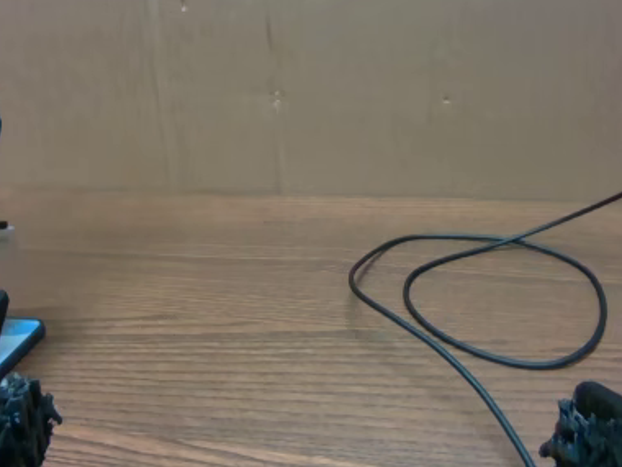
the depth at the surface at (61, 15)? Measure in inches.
Approx. 24.0 in.
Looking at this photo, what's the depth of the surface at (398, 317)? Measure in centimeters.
Approx. 40.7 cm.
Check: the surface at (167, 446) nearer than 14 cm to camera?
No.
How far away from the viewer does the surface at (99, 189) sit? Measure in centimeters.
Approx. 70.3 cm.
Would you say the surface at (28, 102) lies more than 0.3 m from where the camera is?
Yes.
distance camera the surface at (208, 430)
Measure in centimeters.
Approx. 33.2 cm.
